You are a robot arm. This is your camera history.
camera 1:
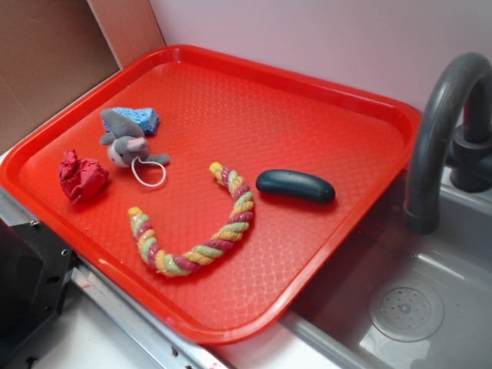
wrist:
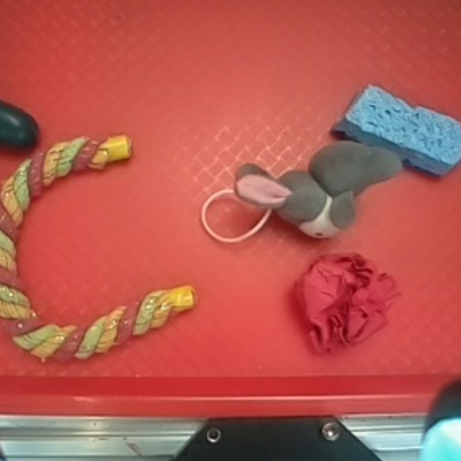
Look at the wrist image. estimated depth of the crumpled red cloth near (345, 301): 0.257 m
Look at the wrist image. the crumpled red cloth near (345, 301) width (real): 0.047 m
